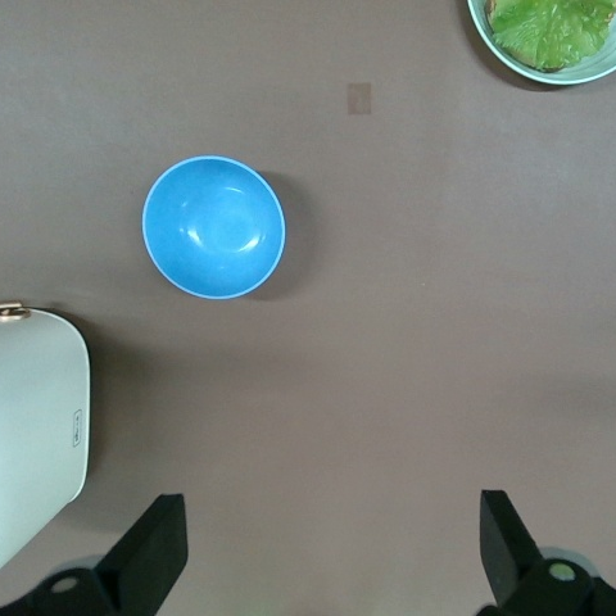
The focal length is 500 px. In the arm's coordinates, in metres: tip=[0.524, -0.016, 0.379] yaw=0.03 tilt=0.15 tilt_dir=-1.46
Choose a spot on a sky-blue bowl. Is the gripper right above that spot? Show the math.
Sky-blue bowl: pixel (213, 214)
Where the gripper would land: (352, 288)
Gap right in the picture ≈ -0.141 m
Gap up in the picture ≈ 0.081 m
Picture right, in the arm's axes = (cos(yaw), sin(yaw)) = (cos(0.03), sin(0.03)) = (1.000, 0.030)
Picture up, in the arm's axes = (-sin(yaw), cos(yaw)) = (-0.030, 1.000)
Move = gap right * picture right + gap up * picture up = -0.141 * (1.000, 0.030) + 0.081 * (-0.030, 1.000) = (-0.143, 0.077) m
Target = tip + move = (0.524, -0.016) + (-0.143, 0.077) = (0.381, 0.061) m
Length of the move = sqrt((-0.143)^2 + 0.077^2) = 0.162 m
Lined up (within 0.02 m)? 0.162 >= 0.02, so no
